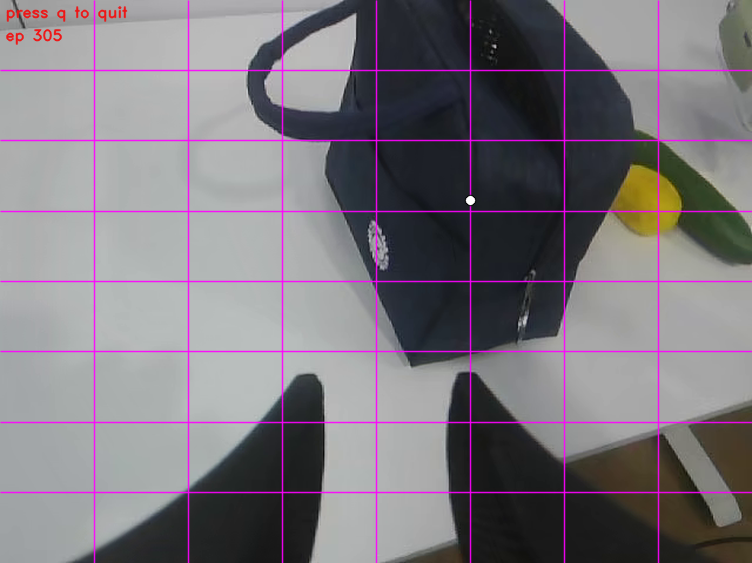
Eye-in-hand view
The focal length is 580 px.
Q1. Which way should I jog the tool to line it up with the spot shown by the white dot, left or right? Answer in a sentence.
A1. With respect to the fingers, the spot shown by the white dot is located on the right.

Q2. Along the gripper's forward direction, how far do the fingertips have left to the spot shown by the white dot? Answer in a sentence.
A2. Projected onto the approach axis, the distance from the fingertips to the spot shown by the white dot comes to 7.4 inches.

